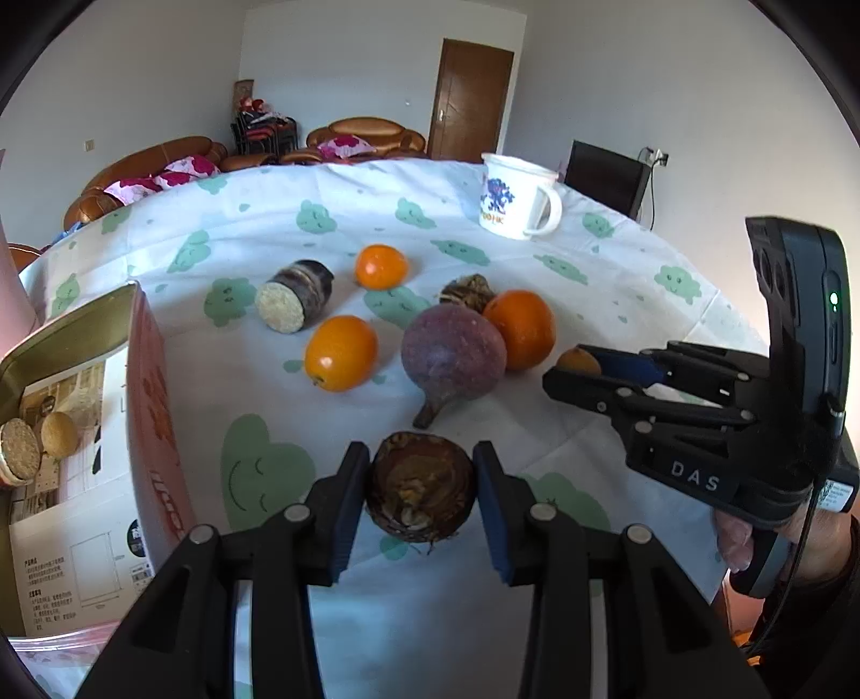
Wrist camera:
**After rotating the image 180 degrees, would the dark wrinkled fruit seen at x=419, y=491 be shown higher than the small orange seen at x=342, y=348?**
yes

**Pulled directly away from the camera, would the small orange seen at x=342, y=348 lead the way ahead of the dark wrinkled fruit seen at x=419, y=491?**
yes

